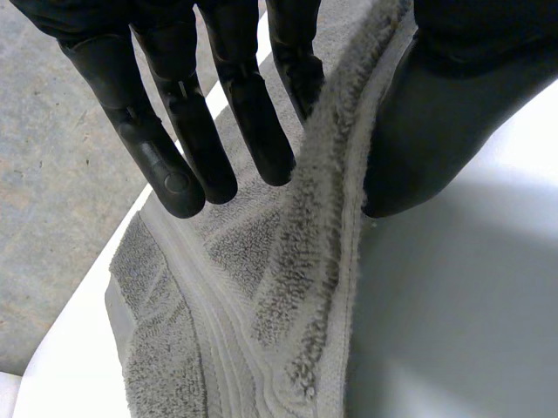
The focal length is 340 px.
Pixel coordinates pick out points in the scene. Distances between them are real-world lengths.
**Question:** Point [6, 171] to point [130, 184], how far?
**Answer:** I get 17.6 centimetres.

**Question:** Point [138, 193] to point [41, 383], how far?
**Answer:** I get 31.7 centimetres.

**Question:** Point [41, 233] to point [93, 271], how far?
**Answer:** I get 10.1 centimetres.

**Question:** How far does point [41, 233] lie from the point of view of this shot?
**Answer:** 55.3 centimetres, roughly.

